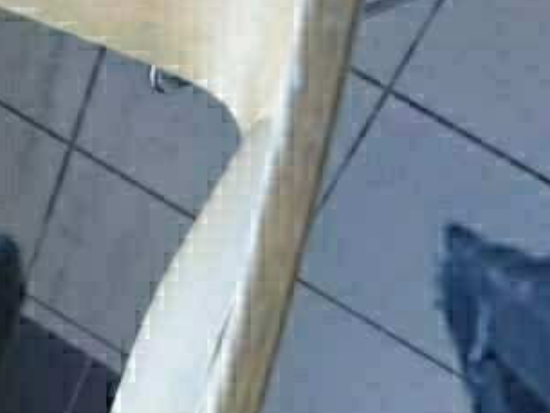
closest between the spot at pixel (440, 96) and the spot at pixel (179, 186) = spot at pixel (440, 96)
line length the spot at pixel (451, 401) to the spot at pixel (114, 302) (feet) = 1.4
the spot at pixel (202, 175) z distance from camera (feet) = 4.1
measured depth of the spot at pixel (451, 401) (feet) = 4.3
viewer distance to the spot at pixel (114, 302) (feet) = 4.6
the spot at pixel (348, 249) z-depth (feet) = 4.1
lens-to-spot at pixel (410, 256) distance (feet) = 4.0
